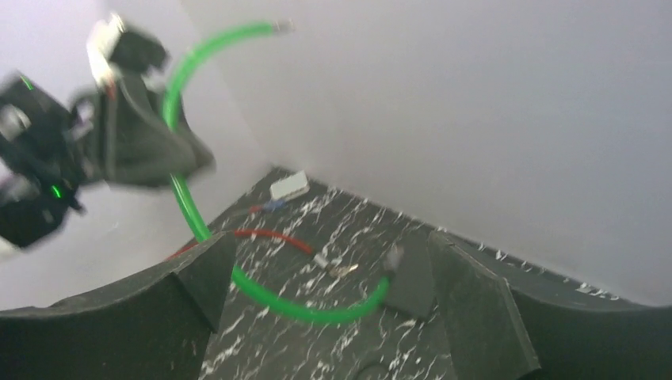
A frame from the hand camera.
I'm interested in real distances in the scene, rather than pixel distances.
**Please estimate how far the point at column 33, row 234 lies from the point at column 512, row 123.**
0.587 m.

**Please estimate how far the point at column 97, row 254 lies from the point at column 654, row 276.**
1.121 m.

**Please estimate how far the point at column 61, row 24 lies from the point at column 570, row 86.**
0.911 m.

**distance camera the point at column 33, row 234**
0.350 m.

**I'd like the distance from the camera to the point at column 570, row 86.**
0.396 m.

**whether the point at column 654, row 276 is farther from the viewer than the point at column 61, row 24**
No.

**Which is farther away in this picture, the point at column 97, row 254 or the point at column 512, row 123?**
The point at column 97, row 254.

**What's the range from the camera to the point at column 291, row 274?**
0.763 m.

